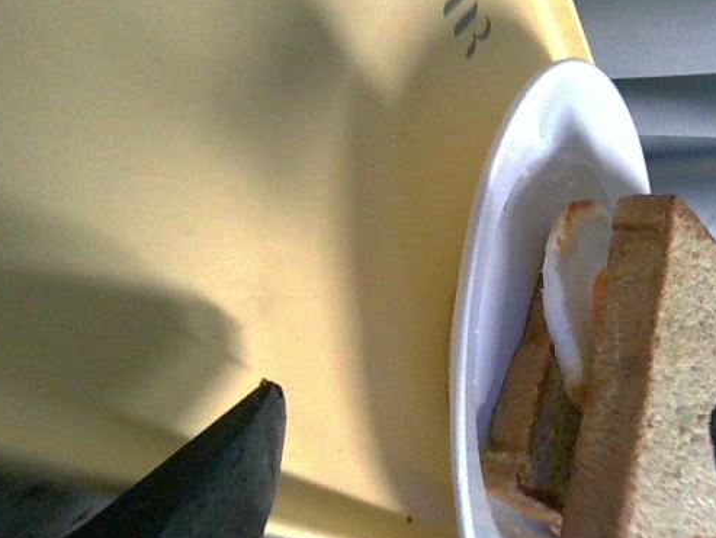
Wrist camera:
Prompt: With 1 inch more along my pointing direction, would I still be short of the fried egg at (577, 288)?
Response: Yes

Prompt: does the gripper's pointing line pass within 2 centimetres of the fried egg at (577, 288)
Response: No

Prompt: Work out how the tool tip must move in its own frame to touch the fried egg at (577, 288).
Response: 3.5 centimetres right / 2.7 centimetres down / 8.7 centimetres forward

